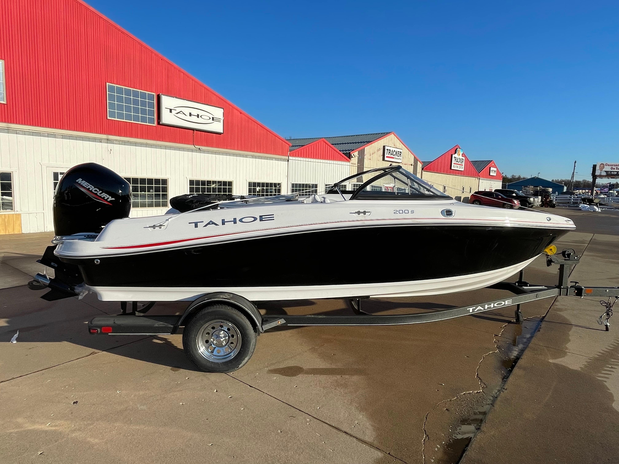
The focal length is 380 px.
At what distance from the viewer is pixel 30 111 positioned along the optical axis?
33.5 feet

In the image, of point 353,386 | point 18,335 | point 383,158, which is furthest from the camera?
point 383,158

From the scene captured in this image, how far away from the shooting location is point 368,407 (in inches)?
110

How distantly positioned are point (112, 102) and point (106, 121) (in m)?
0.65

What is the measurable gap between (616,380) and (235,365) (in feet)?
10.6

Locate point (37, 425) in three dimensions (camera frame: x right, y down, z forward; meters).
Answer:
(-1.78, 1.27, 2.50)

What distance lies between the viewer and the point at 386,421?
2.63 metres

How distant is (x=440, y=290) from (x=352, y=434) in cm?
192

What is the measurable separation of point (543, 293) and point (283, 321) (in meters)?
2.93

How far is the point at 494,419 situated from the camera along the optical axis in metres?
2.63

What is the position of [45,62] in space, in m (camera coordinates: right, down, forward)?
(-7.22, -4.66, 10.41)

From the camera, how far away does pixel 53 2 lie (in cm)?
1037

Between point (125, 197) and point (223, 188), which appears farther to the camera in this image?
point (223, 188)

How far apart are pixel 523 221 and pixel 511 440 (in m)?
2.16

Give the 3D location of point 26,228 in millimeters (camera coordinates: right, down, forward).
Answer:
(-7776, -99, 10461)

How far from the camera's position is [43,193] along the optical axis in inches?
416

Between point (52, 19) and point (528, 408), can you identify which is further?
point (52, 19)

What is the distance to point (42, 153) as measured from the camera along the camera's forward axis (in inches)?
412

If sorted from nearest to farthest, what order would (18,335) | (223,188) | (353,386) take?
1. (353,386)
2. (18,335)
3. (223,188)

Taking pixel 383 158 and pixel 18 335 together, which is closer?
pixel 18 335

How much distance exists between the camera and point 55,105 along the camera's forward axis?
10.6 meters

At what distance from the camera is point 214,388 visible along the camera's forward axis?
119 inches

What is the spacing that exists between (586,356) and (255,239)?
3351 millimetres
